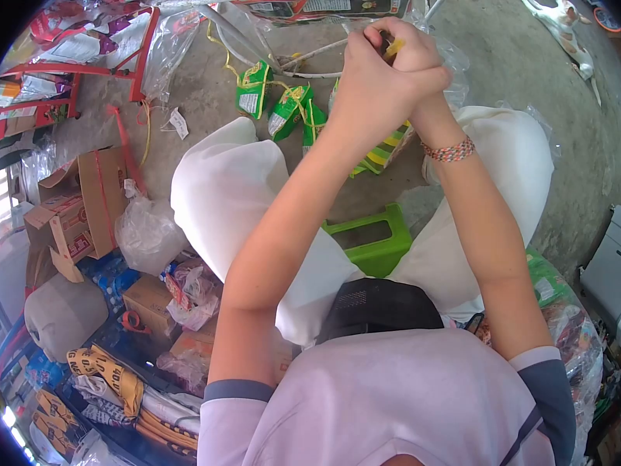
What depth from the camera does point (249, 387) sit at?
19.2 cm

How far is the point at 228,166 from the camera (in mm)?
267

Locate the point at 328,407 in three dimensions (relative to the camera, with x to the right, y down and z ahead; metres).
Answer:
(0.013, 0.143, 0.158)

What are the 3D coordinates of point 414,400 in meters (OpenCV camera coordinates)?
(0.082, 0.134, 0.142)

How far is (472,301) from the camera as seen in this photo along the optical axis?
0.322 metres

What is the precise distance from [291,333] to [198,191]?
0.920 feet

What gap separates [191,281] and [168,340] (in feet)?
1.139

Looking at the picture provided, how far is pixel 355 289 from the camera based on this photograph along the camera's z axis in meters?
0.375

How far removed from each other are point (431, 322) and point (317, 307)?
0.181 m

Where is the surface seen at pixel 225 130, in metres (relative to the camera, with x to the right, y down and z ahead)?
(-0.174, -0.206, 0.429)

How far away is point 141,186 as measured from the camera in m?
0.788

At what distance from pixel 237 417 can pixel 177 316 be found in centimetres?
87.8

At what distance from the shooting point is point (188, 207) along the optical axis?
0.255 metres

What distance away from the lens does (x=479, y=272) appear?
23.4 centimetres

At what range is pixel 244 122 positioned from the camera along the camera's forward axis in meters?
0.516

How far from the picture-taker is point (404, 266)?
16.77 inches
